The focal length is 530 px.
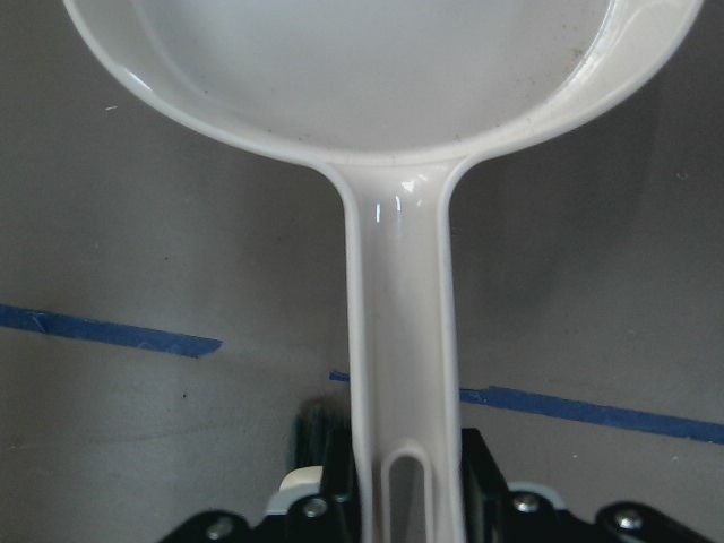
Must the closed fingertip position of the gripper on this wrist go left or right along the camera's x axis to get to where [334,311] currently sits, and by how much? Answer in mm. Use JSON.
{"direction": "left", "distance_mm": 26}

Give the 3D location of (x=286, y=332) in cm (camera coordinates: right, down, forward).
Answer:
(-3.6, 2.8, 24.3)

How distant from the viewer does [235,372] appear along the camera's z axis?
0.245 meters

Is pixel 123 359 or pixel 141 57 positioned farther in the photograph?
pixel 123 359

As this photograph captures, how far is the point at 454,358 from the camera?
0.151m

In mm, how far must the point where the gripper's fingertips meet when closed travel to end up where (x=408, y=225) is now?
72

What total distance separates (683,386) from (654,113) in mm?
130

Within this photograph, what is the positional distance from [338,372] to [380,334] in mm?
98

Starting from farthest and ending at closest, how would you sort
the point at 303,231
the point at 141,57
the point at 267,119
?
the point at 303,231 → the point at 267,119 → the point at 141,57

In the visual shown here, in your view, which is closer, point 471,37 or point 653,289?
point 471,37

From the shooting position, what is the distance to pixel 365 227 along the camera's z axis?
0.525 feet

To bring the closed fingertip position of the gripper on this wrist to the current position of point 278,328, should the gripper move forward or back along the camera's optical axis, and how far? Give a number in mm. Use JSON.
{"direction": "forward", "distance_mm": 83}

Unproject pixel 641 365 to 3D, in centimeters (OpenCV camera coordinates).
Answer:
(13.3, 4.5, 25.2)

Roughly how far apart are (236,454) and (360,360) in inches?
5.29

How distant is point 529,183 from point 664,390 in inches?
4.79

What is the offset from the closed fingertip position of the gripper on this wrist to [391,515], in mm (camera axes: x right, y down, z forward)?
(1, 52, 76)

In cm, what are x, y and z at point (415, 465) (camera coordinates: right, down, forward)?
(2.0, 7.4, 20.1)

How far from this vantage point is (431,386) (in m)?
0.153

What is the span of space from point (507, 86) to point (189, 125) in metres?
0.128

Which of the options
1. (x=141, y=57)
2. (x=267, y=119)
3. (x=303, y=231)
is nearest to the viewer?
(x=141, y=57)

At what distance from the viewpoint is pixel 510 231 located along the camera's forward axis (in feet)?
0.788

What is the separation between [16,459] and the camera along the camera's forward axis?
0.813ft

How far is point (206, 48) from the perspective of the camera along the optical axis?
21.0 cm

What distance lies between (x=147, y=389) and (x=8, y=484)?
8.4 cm

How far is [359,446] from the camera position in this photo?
141 mm

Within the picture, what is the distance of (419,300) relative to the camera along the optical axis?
0.515 ft
